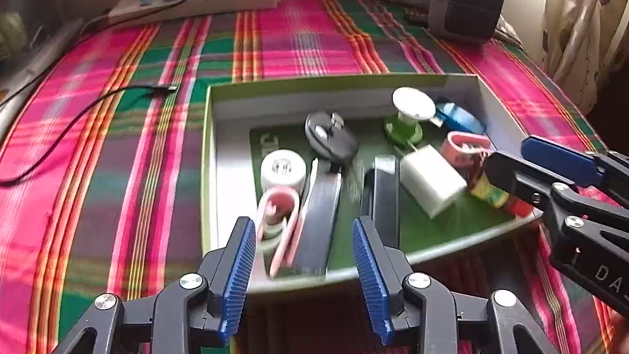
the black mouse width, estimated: 4.2 centimeters.
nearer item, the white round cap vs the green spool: The white round cap.
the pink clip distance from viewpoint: 15.6 centimeters.
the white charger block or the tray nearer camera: The white charger block.
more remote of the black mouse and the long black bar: The black mouse.
